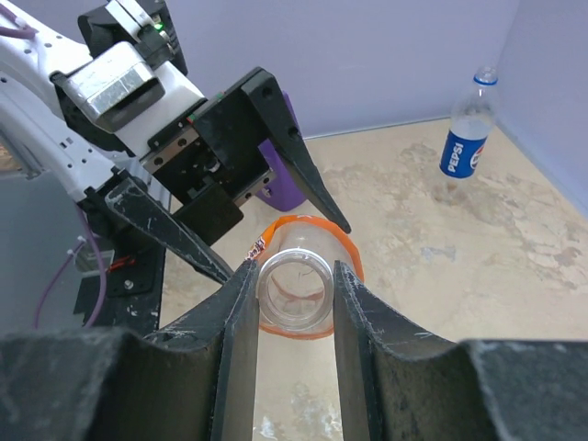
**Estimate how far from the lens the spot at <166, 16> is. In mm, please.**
258 mm.

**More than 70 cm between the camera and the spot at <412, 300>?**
No.

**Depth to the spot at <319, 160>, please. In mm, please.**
745 mm.

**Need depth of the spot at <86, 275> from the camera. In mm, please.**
579 mm.

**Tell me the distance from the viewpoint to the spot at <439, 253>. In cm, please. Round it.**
57 cm.

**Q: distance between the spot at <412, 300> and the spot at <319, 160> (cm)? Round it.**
35 cm.

